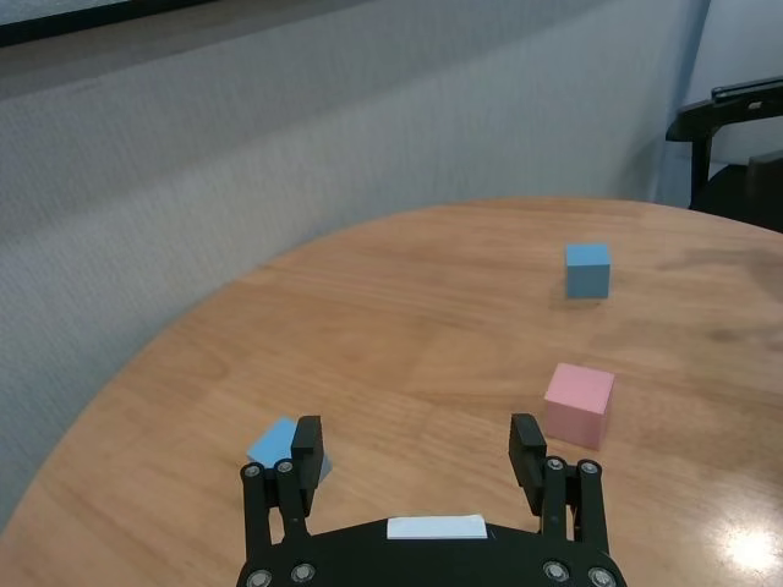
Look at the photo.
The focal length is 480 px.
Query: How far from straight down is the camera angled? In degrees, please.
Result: about 56 degrees
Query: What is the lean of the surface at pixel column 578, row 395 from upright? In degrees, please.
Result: about 89 degrees
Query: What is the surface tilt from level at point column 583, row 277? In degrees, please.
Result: about 89 degrees
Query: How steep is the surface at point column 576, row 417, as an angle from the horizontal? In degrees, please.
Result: about 89 degrees
